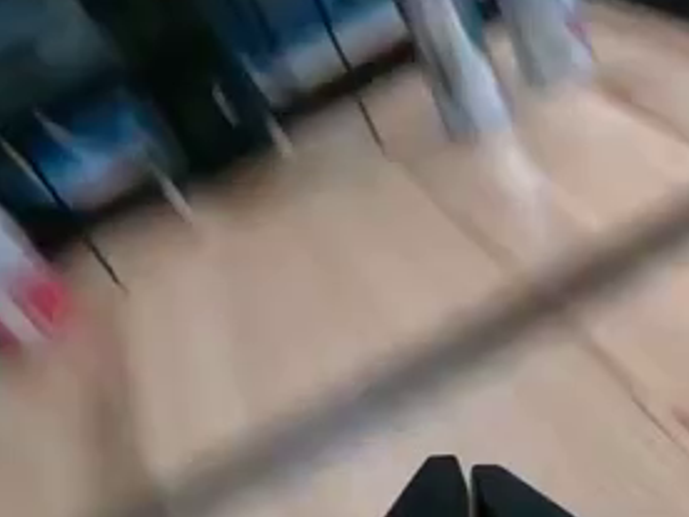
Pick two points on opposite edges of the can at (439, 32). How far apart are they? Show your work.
Physical span ≈ 4.9 cm
Edge pixels: (415, 42), (480, 17)
Apparent span = √((480 − 415)² + (42 − 17)²) = 70 px
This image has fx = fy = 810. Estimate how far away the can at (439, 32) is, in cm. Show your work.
Distance from the camera = focal length × physical span / apparent span = 810 × 4.9 / 70 = 56.7 cm
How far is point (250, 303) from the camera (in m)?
0.48
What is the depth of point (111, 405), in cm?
53.2
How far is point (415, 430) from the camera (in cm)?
34.7
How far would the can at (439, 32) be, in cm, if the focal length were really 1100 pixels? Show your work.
Distance from the camera = focal length × physical span / apparent span = 1100 × 4.9 / 70 = 77.0 cm
